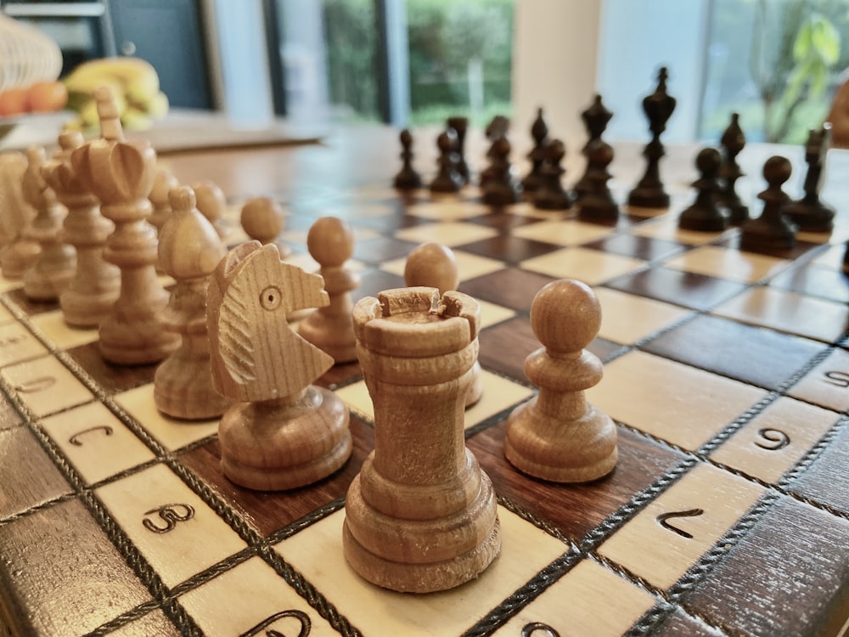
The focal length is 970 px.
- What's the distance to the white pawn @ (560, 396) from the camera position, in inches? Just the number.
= 8
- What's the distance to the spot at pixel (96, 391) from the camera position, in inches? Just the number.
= 10
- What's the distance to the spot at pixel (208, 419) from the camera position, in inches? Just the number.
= 9
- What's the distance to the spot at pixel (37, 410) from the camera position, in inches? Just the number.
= 9
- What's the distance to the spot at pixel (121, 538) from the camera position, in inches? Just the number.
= 7
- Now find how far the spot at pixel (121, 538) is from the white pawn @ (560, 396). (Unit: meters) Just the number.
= 0.09
